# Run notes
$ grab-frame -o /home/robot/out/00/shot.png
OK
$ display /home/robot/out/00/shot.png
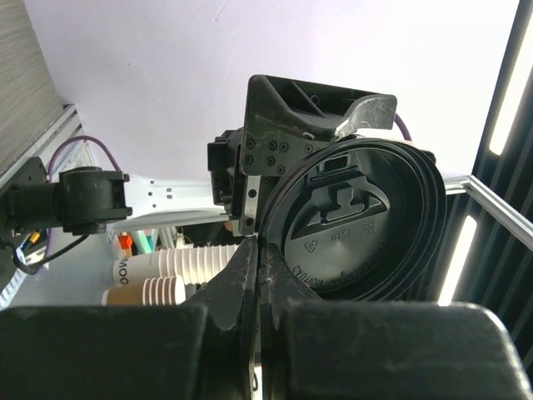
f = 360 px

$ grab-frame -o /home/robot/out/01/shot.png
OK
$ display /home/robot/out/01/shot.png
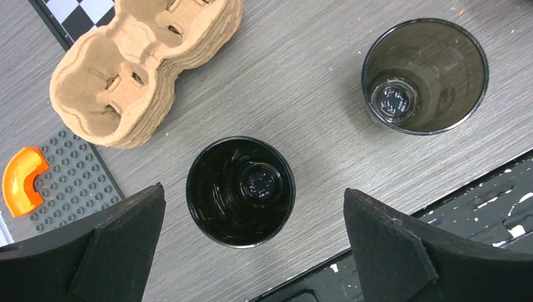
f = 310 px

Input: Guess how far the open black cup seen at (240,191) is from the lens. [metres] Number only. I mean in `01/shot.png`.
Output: 0.326
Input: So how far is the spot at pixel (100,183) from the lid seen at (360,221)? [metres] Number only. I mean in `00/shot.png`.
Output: 0.391
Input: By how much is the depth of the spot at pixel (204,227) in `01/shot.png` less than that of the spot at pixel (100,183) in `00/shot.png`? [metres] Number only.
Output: 0.215
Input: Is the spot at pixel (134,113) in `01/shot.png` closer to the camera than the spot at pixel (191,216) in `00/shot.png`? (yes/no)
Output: yes
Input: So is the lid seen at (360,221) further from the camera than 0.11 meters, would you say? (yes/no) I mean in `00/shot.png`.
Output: yes
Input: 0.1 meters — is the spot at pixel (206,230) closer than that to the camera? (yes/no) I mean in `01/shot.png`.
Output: no
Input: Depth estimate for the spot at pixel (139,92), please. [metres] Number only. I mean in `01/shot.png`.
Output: 0.329
